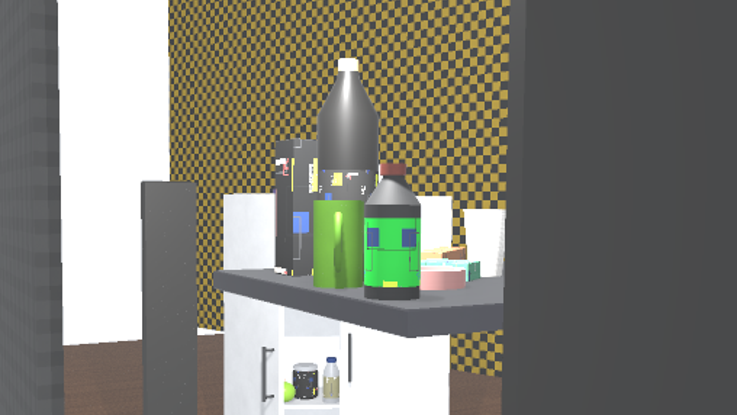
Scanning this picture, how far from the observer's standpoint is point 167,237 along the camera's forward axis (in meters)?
2.373

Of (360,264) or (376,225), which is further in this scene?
(360,264)

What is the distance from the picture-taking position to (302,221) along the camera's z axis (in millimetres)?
1221

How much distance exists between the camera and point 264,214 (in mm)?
2183

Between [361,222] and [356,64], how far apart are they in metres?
0.242

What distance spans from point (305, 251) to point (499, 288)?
313 millimetres

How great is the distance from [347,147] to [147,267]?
1.382 meters

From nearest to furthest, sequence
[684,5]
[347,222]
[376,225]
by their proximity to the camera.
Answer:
1. [684,5]
2. [376,225]
3. [347,222]

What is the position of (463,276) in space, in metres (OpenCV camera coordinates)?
(0.124, 0.090, 1.059)

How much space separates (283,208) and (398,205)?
368mm

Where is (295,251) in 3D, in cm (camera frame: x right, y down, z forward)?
(-10.9, 6.6, 121.5)

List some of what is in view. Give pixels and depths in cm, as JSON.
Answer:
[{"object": "cup", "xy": [486, 238], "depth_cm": 123.6}, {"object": "mug", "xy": [338, 244], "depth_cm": 100.3}, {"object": "bottle", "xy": [392, 238], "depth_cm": 90.9}]

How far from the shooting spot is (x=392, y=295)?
0.909 metres

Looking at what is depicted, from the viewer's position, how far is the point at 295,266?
1215 millimetres

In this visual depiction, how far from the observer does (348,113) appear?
1129mm

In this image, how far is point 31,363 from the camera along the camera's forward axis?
2.171 ft

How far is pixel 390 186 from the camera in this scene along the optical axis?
3.027ft
